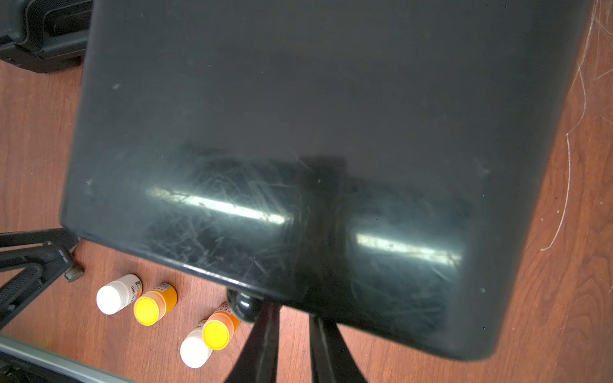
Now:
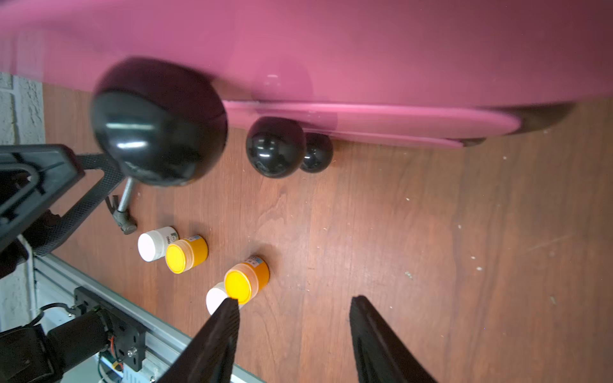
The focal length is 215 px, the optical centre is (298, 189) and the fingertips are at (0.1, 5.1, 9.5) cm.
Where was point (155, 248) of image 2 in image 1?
[120, 301]
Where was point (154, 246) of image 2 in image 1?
[119, 299]
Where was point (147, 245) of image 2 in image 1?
[111, 298]
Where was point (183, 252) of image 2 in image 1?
[157, 305]
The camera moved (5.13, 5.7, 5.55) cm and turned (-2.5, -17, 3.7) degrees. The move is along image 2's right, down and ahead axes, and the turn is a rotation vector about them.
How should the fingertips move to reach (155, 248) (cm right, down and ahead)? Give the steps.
Same point in image 1: (120, 301)
Lens distortion: small
Corrected for the turn = (120, 301) rotated by (2.5, 17, -3.7) degrees = (216, 280)
Disparity in x = 216 - 155 = 61 px
Pixels from centre = 216 - 298 = -82 px
Depth = (focal length × move right - pixels from centre × move ahead) / disparity = (215 × 5.13 - (-82) × 5.55) / 61 = (1102.95 - (-455.1)) / 61 = 1558.05 / 61 = 25.5 cm
Right of the camera ≈ -17.0 cm
Down from the camera ≈ 6.6 cm
Offset = (right, down, depth) - fingertips = (-17.0, 6.6, 25.5) - (0.1, 5.1, 9.5) = (-17.1, 1.5, 16.0) cm
Between the fingers? no
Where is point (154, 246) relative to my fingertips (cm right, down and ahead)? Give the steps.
Same point in image 1: (119, 299)
Lens distortion: small
Corrected for the turn = (119, 299) rotated by (2.5, 17, -3.7) degrees = (215, 278)
Disparity in x = 215 - 154 = 61 px
Pixels from centre = 215 - 298 = -83 px
Depth = (focal length × move right - pixels from centre × move ahead) / disparity = (215 × 5.13 - (-83) × 5.55) / 61 = (1102.95 - (-460.65)) / 61 = 1563.6 / 61 = 25.6 cm
Right of the camera ≈ -17.2 cm
Down from the camera ≈ 6.4 cm
Offset = (right, down, depth) - fingertips = (-17.2, 6.4, 25.6) - (0.1, 5.1, 9.5) = (-17.3, 1.3, 16.1) cm
Between the fingers? no
